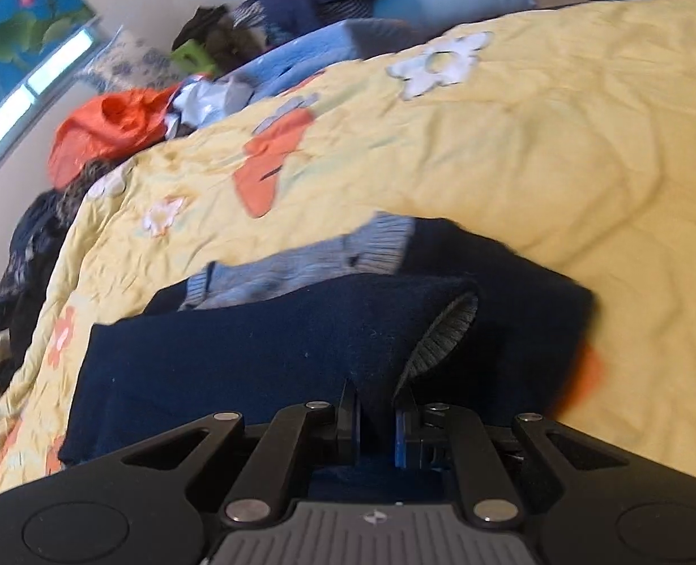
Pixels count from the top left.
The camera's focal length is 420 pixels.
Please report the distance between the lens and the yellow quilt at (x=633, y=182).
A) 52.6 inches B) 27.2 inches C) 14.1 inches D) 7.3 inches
D
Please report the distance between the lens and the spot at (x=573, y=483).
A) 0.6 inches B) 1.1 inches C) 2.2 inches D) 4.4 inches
C
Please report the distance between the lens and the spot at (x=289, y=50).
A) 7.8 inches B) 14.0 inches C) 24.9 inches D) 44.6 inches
C
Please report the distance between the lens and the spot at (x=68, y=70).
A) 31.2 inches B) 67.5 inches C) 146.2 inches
B
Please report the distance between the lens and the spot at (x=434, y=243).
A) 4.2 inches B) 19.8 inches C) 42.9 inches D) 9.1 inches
D
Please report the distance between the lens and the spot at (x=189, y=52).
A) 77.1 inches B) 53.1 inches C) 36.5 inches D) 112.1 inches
A
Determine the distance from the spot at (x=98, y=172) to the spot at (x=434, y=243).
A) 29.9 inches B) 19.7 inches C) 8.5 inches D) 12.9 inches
A
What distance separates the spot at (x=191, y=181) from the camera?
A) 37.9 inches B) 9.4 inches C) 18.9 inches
C
